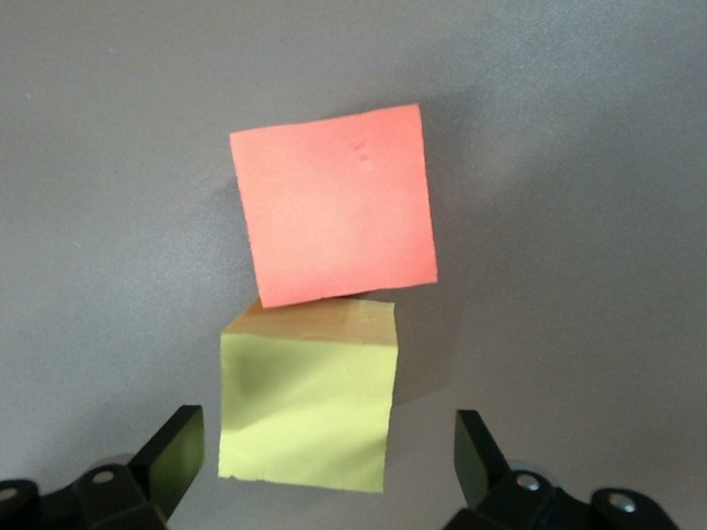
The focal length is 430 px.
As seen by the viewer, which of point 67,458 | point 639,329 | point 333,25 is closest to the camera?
point 333,25

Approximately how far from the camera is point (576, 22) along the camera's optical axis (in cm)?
18.3

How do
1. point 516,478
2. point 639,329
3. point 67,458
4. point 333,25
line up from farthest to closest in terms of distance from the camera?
point 67,458, point 639,329, point 333,25, point 516,478

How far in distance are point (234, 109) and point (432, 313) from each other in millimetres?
133

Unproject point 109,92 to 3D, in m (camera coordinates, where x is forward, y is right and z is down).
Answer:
(0.195, -0.113, -0.082)

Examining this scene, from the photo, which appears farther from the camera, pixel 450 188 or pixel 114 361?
pixel 114 361

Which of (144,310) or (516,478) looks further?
(144,310)

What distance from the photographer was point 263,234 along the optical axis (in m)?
0.145

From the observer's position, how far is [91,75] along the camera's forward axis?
19.3 centimetres

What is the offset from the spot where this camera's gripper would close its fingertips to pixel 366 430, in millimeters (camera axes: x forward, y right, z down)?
(-7, 14, -3)

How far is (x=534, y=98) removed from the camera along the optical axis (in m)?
0.189

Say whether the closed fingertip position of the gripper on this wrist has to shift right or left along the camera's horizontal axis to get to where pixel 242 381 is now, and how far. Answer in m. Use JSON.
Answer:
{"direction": "left", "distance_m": 0.031}

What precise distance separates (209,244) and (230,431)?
0.090 metres

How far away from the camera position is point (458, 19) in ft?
0.604

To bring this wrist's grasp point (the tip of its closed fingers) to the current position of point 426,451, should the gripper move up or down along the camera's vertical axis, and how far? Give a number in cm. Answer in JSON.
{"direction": "down", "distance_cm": 3.4}

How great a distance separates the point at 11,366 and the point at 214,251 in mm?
128

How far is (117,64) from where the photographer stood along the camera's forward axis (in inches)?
7.56

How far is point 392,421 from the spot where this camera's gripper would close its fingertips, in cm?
6.8

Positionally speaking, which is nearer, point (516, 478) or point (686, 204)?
point (516, 478)

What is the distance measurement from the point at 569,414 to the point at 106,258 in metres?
0.247

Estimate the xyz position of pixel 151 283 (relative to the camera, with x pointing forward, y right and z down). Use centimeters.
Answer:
(21.2, -10.2, 0.7)

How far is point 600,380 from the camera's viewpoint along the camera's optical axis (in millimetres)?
214

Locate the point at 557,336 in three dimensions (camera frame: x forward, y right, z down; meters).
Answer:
(0.211, 0.099, 0.033)

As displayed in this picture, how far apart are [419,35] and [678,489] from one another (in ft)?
0.867

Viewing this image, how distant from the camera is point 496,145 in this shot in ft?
0.636

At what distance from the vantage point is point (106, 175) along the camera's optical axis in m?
0.202

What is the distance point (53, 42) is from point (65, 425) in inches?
7.55
